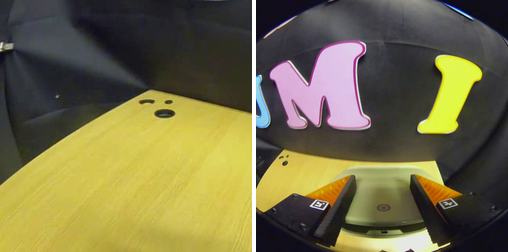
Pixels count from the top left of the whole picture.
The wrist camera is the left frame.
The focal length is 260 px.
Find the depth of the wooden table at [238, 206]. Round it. 0.35 m.
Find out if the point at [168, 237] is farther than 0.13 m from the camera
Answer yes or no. Yes.
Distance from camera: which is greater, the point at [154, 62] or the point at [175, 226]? The point at [154, 62].
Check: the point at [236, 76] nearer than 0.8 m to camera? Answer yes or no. Yes.
